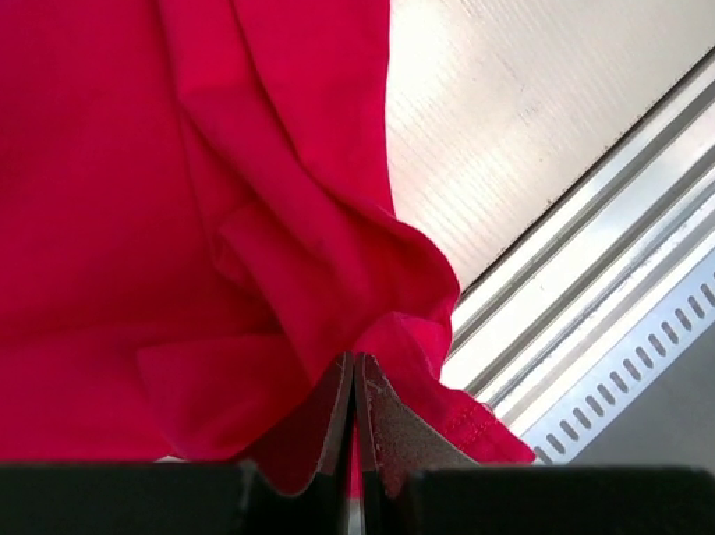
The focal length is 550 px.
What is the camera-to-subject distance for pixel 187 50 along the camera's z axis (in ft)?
0.801

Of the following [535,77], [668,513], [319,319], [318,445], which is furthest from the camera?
[535,77]

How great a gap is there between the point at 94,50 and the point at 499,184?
20.9cm

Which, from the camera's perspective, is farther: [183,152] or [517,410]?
[517,410]

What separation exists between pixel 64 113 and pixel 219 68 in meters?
0.072

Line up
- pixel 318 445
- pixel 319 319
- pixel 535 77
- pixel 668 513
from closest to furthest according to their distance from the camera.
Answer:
pixel 668 513 < pixel 318 445 < pixel 319 319 < pixel 535 77

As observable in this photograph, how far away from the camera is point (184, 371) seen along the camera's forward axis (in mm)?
260

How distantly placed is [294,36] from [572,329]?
222 mm

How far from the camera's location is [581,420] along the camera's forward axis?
33.3 centimetres

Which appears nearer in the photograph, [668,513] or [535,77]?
[668,513]

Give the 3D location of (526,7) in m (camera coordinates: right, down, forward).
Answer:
(0.088, -0.135, 0.291)

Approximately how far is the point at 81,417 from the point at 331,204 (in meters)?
0.160

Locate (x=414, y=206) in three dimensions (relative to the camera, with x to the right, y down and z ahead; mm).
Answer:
(31, -32, 295)

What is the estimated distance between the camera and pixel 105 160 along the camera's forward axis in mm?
253

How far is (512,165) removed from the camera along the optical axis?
302 mm

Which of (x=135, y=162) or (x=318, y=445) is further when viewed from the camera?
(x=135, y=162)

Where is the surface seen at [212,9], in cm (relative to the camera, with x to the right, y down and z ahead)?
(-6.3, -11.3, 24.6)

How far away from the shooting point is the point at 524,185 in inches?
12.03

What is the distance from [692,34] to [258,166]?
255 mm

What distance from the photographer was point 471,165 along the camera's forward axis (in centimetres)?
29.8

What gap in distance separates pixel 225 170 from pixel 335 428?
0.191 meters

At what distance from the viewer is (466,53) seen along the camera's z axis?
289mm

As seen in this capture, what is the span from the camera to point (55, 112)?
0.247m
